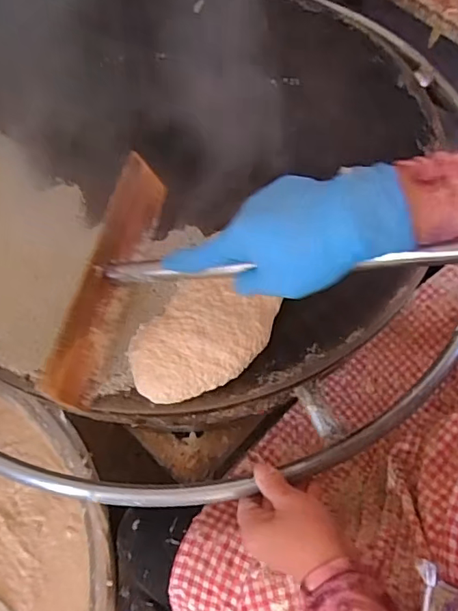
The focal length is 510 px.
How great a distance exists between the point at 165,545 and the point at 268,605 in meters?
0.11

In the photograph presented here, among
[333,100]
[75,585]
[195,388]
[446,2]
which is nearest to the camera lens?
[195,388]

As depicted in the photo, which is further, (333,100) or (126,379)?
(333,100)

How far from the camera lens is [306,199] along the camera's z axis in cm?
32.4

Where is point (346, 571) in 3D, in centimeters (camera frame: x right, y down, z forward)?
(7.8, 17.8, 33.0)

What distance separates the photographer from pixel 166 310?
0.46 meters

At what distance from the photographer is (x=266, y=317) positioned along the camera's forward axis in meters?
0.44

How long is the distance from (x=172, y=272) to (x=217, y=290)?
49 mm

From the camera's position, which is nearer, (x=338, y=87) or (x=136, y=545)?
(x=136, y=545)

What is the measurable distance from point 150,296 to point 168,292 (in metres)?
0.02

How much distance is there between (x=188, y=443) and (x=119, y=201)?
32.0 cm

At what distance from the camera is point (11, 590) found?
54.4 centimetres

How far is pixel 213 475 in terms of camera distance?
610mm

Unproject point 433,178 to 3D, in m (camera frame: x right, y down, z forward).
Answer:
(0.121, -0.074, 0.304)

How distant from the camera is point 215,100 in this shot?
1.258 ft

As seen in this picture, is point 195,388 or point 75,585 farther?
point 75,585

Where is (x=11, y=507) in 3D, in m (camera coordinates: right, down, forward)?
(-0.255, 0.237, 0.586)

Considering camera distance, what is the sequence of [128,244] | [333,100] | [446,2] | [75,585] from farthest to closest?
[446,2]
[333,100]
[75,585]
[128,244]

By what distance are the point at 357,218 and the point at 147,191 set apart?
25.0 cm

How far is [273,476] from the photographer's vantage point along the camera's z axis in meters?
0.41

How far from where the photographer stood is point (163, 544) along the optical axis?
0.46m

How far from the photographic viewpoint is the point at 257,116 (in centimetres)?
38.8

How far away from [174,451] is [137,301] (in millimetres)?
245
